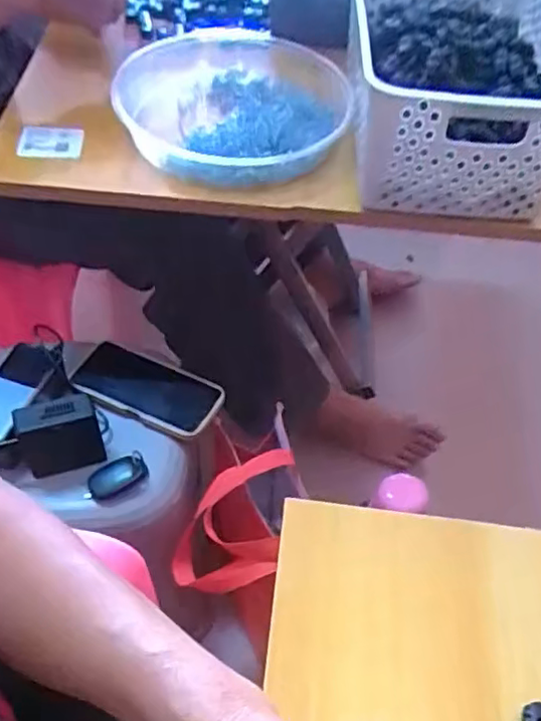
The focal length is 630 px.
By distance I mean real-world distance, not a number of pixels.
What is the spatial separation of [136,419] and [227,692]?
1.548 feet

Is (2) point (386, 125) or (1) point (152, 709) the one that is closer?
(1) point (152, 709)

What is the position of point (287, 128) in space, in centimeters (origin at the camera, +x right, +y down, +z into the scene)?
(1.5, -20.3, 64.1)

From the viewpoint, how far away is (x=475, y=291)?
1298 mm

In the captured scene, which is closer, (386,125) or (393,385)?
(386,125)

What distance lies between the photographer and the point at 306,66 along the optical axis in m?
0.783

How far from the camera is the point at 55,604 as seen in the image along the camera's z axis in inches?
10.52

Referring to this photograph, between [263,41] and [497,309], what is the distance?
738mm

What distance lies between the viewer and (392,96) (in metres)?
0.533

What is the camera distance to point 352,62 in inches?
28.84

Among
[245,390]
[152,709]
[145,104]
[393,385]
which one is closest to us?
[152,709]

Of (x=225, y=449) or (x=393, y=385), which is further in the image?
(x=393, y=385)

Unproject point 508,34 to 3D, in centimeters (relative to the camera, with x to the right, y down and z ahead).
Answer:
(22.2, -29.1, 66.9)

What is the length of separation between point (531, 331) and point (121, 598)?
45.97 inches

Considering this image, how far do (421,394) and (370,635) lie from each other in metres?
0.991

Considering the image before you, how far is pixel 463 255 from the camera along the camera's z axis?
1.370 meters

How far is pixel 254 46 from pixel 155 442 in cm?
43.3

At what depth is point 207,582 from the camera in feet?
1.942

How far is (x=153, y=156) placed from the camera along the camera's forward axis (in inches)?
25.95

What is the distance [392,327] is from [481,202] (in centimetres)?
69.5

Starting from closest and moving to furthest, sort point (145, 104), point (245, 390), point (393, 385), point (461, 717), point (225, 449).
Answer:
point (461, 717), point (225, 449), point (145, 104), point (245, 390), point (393, 385)

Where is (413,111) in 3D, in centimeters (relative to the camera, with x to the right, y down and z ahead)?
(11.0, -18.1, 53.5)

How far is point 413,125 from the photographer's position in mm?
547
